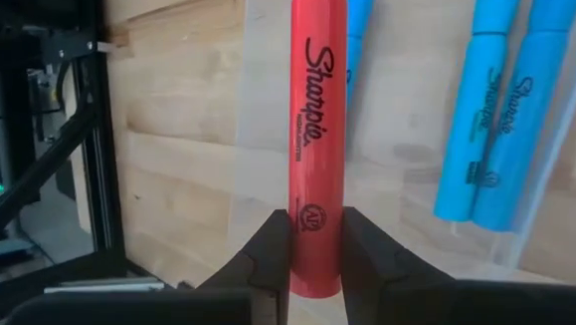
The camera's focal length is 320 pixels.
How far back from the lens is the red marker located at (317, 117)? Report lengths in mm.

92 mm

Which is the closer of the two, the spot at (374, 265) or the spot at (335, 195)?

The spot at (374, 265)

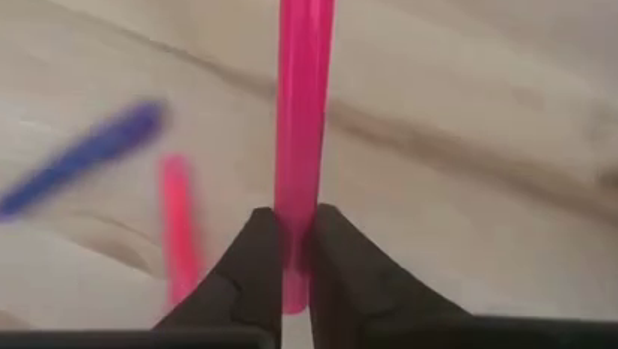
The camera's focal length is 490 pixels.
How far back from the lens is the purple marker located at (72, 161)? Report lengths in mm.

193 mm

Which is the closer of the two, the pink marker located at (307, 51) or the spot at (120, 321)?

The pink marker located at (307, 51)

